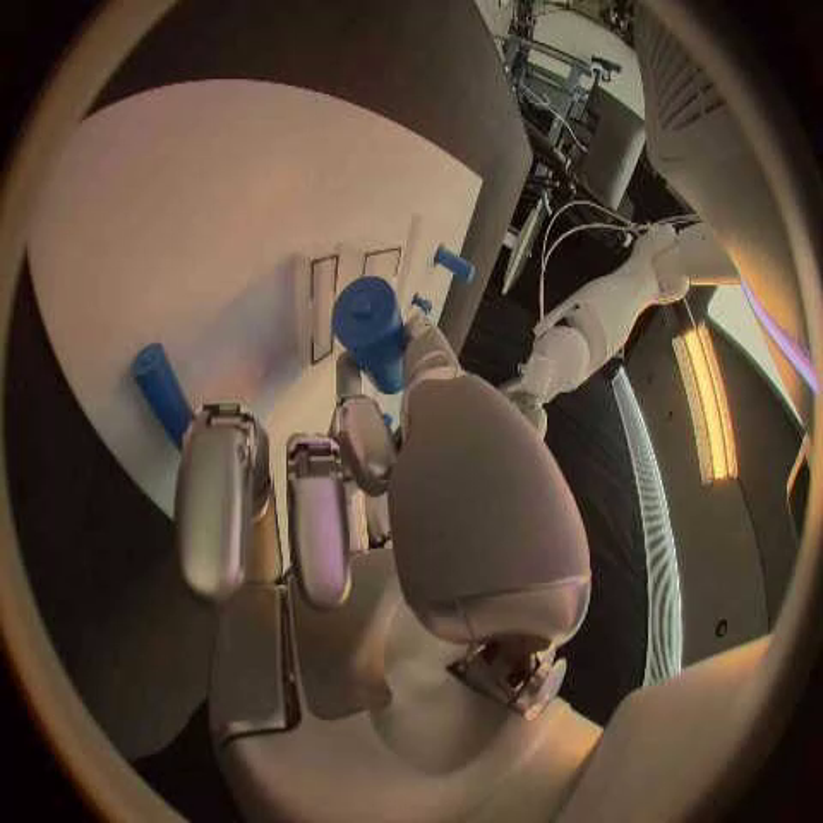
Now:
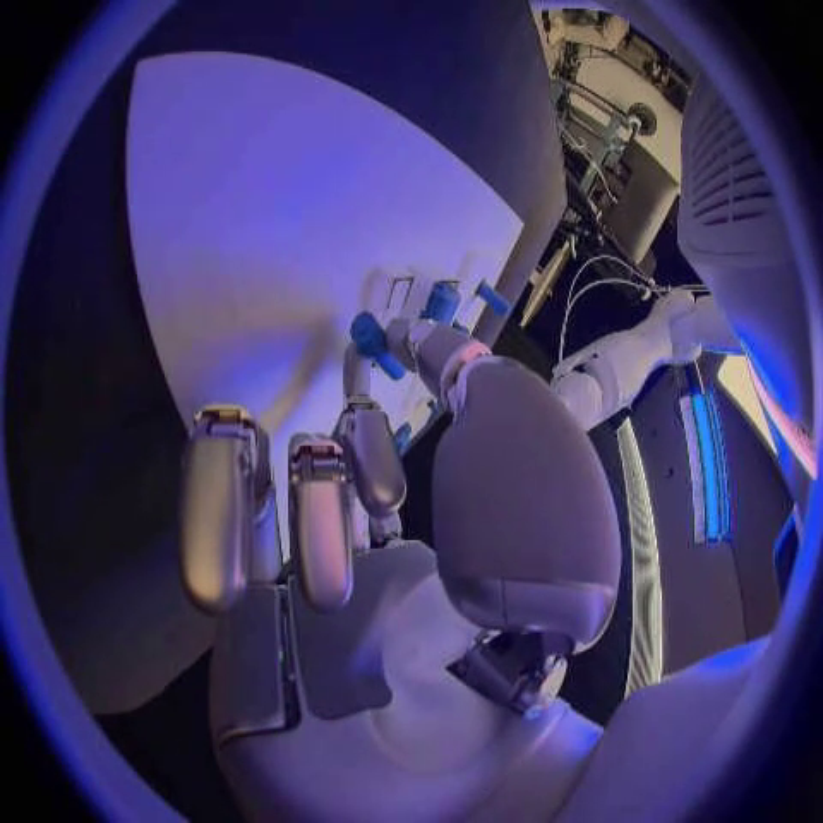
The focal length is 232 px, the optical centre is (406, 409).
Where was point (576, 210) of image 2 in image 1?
[546, 163]
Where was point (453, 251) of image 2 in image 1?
[395, 218]
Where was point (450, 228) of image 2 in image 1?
[384, 194]
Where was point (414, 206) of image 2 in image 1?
[328, 178]
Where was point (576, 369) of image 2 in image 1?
[559, 324]
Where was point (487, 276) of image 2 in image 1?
[446, 241]
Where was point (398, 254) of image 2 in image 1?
[321, 234]
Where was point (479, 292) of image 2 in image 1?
[438, 259]
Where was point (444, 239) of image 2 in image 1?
[379, 206]
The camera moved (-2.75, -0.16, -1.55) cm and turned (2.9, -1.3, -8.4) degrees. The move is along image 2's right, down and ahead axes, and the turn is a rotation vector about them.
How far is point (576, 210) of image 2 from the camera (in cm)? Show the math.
Match in image 1: (546, 163)
Lens distortion: too large to triangulate
Estimated depth ≈ 48.8 cm
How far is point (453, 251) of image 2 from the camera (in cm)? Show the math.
Match in image 1: (395, 218)
Lens distortion: too large to triangulate
Estimated depth ≈ 17.1 cm
